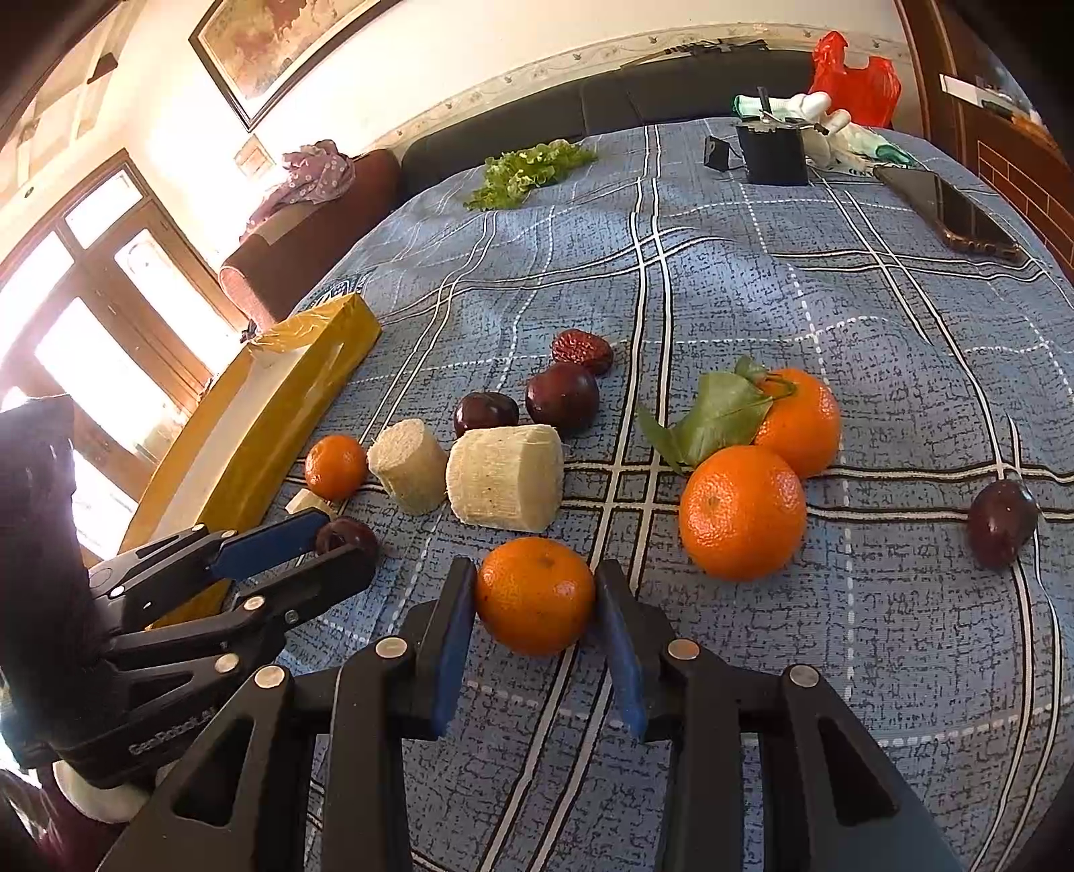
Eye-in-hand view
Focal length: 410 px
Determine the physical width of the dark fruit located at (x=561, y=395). Probably around 2.8 centimetres.
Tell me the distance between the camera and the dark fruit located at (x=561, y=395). It's about 15.4 centimetres away.
